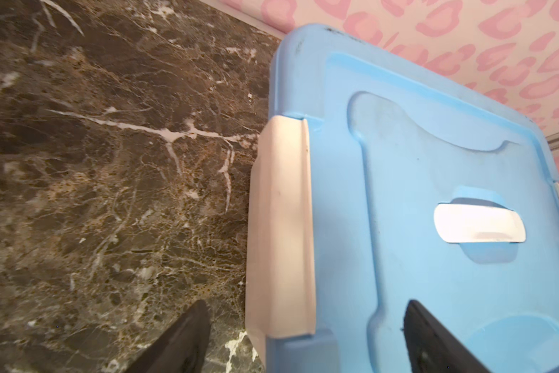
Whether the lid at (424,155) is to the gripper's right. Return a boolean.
true
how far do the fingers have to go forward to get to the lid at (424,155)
Roughly 102 mm.
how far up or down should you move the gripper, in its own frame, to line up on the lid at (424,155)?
Go 22 mm up.
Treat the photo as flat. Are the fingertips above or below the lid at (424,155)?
In the photo, the fingertips are below the lid at (424,155).
